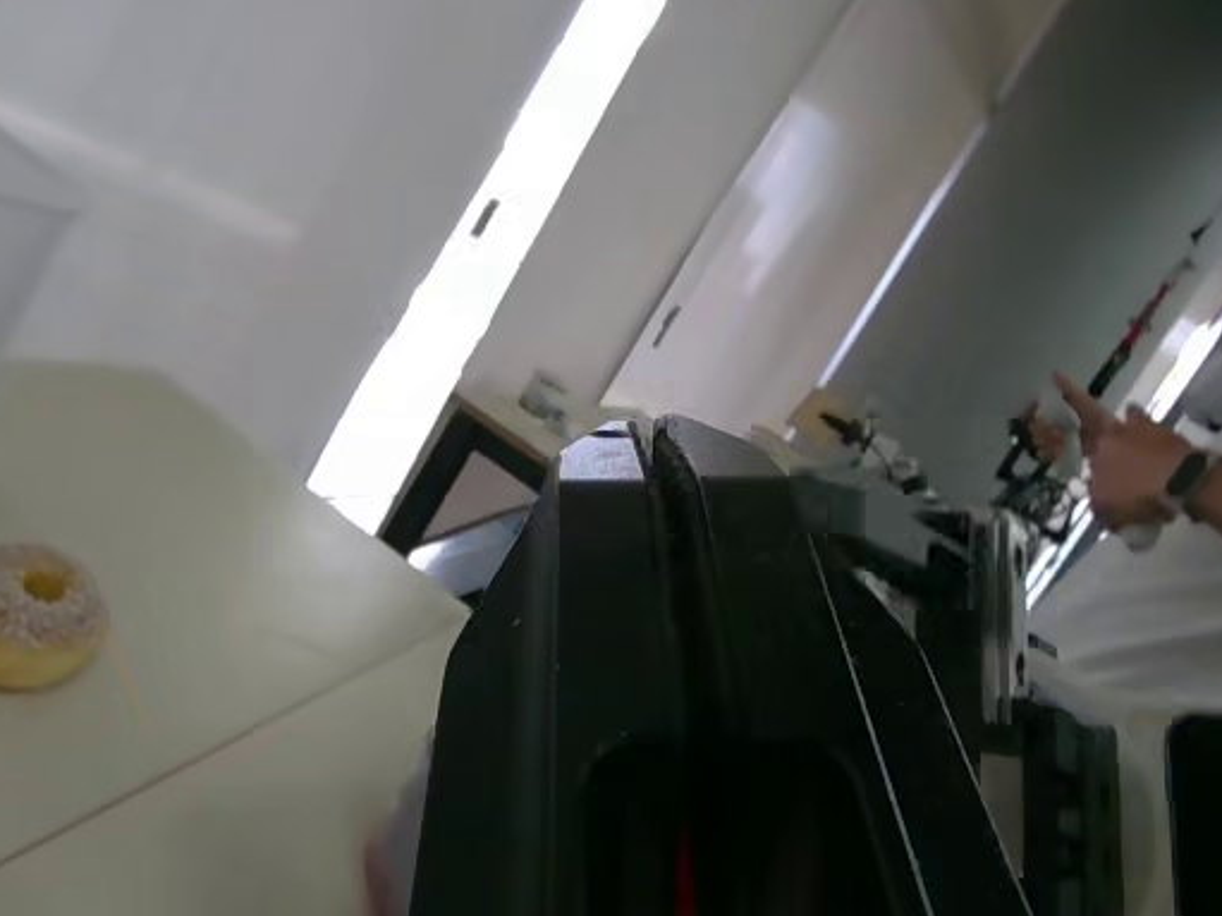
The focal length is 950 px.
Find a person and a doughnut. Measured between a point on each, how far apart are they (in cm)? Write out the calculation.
Person: pixel (1206, 501), depth ≈ 83.6 cm
Doughnut: pixel (17, 613), depth ≈ 41.4 cm
Difference across the image ≈ 82.1 cm
Depth difference = 83.6 - 41.4 = 42.2 cm
Total distance = √(difference across the image² + depth difference²) = √(82.1² + 42.2²) = 92.3 cm
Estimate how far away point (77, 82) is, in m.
0.79
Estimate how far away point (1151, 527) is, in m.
0.86
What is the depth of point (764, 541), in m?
0.07
